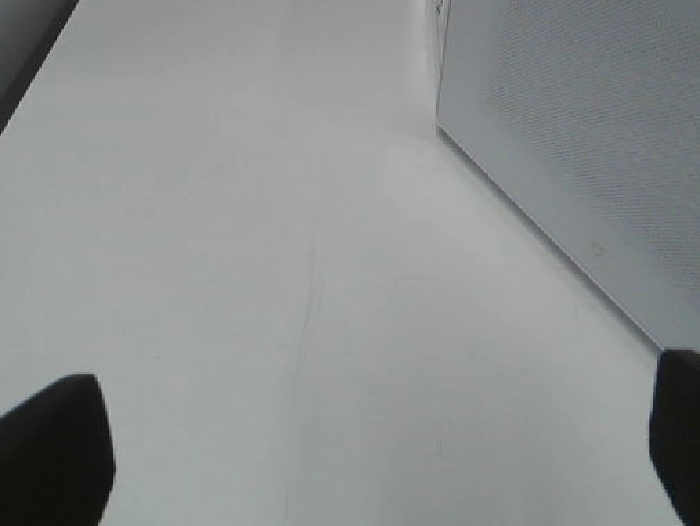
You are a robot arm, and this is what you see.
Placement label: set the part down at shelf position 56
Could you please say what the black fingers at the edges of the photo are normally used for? Gripping and holding objects
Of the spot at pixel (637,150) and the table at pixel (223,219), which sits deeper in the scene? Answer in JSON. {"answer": "table"}
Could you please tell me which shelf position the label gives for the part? The label gives shelf position 56.
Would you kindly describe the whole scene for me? The view looks down at a plain, pale surface with a few faint marks on it. A grey panel with a fine dotted texture stands at the upper right, and a dark strip runs along the upper left corner. Two black fingertips show at the lower left and right edges.
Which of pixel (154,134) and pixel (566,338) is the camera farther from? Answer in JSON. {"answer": "pixel (154,134)"}
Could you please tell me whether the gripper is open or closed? The gripper is open.
